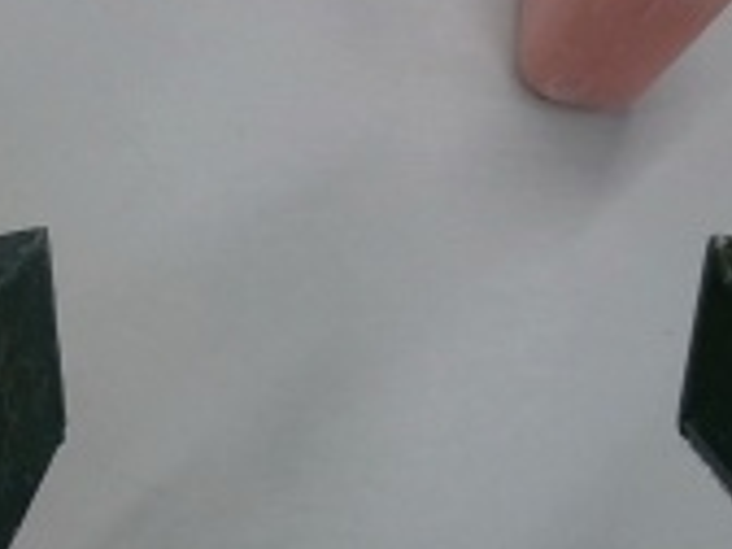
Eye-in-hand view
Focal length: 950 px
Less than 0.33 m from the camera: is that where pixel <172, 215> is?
yes
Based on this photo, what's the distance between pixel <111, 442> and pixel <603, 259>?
0.105 m
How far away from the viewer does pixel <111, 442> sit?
0.163 m
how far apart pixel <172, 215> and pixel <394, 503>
0.069 m
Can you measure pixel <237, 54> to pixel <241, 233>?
0.041 m
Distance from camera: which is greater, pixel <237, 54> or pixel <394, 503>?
pixel <237, 54>
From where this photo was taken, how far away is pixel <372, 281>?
0.186 m
